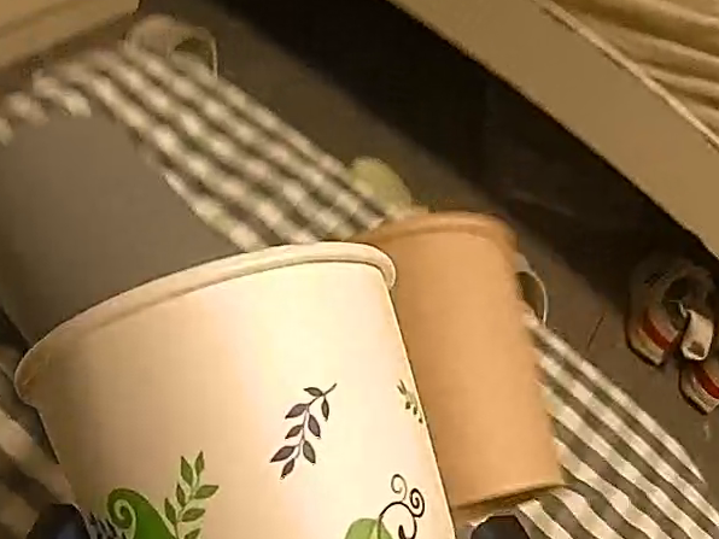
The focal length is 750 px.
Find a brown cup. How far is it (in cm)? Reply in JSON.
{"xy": [461, 267], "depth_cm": 22.3}
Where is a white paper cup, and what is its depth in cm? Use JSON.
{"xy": [233, 420], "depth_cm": 9.6}
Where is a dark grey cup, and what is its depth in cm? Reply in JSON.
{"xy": [65, 218], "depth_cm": 20.8}
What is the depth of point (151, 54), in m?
0.36
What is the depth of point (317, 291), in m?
0.10
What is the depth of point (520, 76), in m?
0.97
